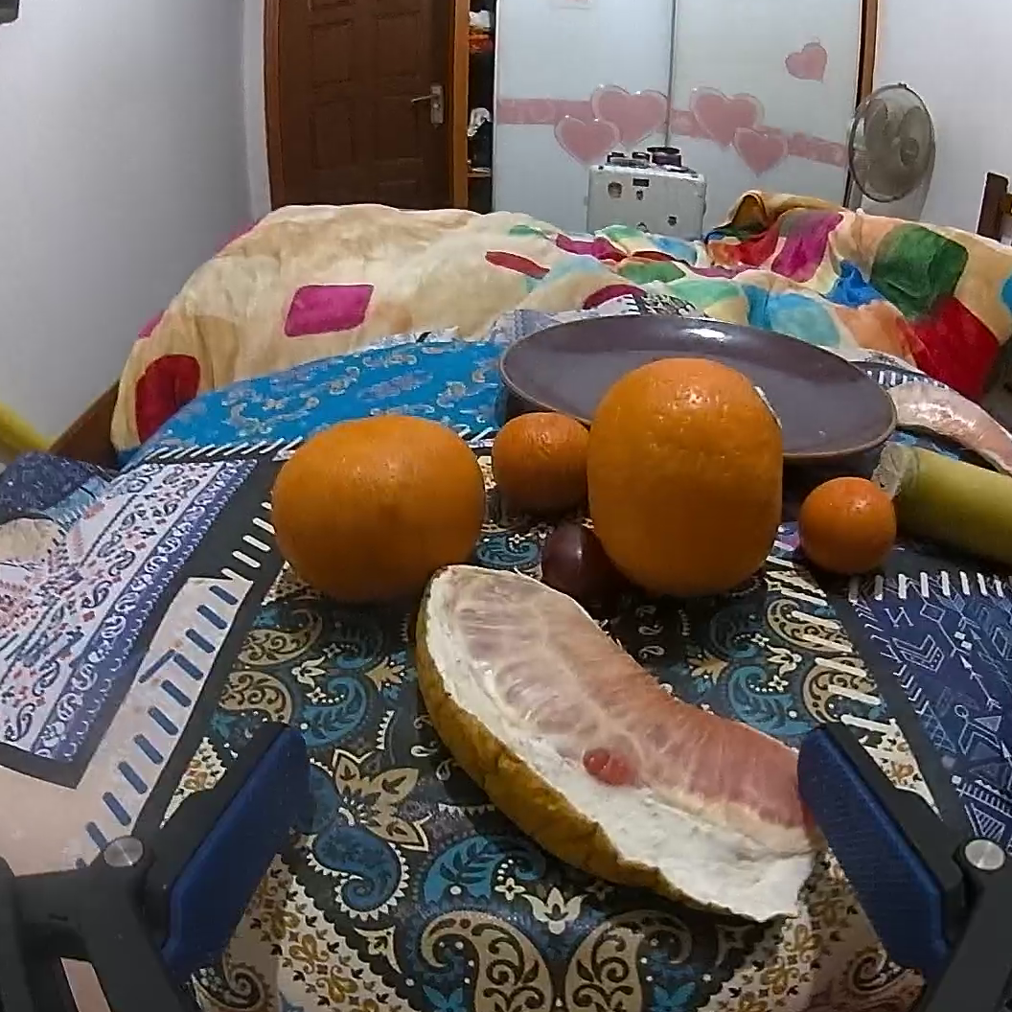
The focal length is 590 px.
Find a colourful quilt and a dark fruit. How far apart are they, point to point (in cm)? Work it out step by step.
Colourful quilt: pixel (314, 281), depth ≈ 57.1 cm
Dark fruit: pixel (576, 566), depth ≈ 16.4 cm
Difference in the image plane ≈ 41.9 cm
Depth difference = 57.1 - 16.4 = 40.7 cm
Distance = √(difference in the image plane² + depth difference²) = √(41.9² + 40.7²) = 58.4 cm
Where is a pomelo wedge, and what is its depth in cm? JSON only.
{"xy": [639, 787], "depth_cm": 9.9}
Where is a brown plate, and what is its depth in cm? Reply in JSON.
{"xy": [831, 410], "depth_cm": 26.5}
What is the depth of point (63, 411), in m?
1.063
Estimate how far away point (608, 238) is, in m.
1.020
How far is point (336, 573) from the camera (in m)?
0.150
